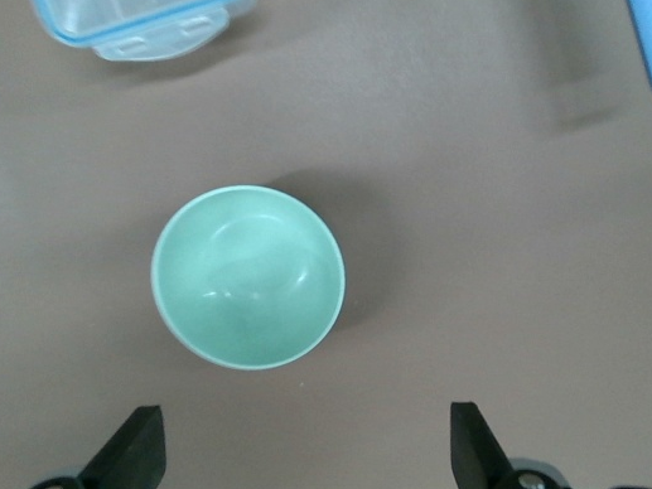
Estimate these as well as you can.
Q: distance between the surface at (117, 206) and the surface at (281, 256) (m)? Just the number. 0.131
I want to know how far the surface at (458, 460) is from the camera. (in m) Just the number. 0.138
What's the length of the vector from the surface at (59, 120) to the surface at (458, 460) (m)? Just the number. 0.357
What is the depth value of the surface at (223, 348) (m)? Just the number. 0.371
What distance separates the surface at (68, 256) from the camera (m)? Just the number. 0.387
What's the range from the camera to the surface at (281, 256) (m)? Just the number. 0.381
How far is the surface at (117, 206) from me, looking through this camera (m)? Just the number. 0.376
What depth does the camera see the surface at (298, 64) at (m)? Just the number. 0.348
